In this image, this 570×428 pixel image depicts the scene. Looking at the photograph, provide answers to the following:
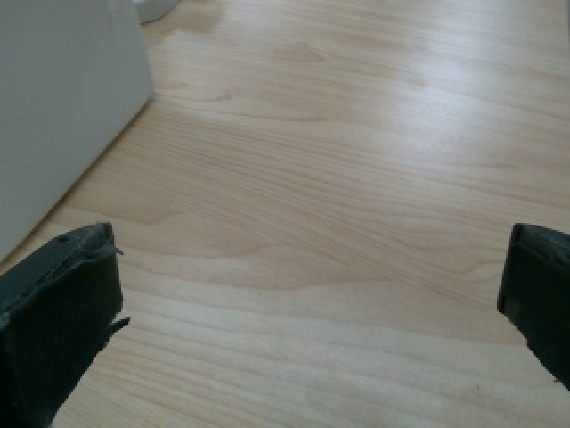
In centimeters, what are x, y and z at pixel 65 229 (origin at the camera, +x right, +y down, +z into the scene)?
(-11.2, 0.8, 19.3)

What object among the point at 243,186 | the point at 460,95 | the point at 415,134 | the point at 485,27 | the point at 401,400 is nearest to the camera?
the point at 401,400

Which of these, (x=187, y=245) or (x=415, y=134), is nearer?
(x=187, y=245)

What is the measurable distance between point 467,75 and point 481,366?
0.201m

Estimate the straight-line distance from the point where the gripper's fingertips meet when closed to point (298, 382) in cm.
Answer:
7.2

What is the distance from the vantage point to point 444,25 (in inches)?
12.24

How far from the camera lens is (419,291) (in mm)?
176

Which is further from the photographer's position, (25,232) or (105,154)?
(105,154)

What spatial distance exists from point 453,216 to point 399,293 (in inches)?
2.16

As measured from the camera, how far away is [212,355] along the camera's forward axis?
0.158m

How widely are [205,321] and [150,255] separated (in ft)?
0.145

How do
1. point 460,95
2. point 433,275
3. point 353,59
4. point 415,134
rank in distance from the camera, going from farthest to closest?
point 353,59 → point 460,95 → point 415,134 → point 433,275

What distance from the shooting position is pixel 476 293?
175 mm

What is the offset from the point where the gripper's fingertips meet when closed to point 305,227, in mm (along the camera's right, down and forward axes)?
(4, 0, 83)

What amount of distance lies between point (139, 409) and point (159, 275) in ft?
0.186

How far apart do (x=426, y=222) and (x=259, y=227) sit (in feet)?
0.279

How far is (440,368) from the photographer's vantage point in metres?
0.157

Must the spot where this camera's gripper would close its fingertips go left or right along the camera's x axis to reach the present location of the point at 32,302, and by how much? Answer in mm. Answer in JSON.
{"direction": "left", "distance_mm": 46}

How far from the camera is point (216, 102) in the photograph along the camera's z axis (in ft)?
0.826

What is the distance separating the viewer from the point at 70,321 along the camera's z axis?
0.069m

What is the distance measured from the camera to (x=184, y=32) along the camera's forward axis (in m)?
0.302

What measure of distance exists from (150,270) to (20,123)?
0.084 meters

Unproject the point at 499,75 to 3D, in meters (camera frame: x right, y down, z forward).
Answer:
(0.150, -0.097, 0.272)

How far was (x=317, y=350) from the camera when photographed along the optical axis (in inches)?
6.29

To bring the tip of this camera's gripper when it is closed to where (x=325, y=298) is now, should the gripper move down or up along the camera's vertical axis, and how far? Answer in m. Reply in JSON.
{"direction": "down", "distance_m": 0.031}

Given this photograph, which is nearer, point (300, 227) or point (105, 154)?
point (300, 227)

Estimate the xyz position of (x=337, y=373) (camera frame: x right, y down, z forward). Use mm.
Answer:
(21, 64, 155)
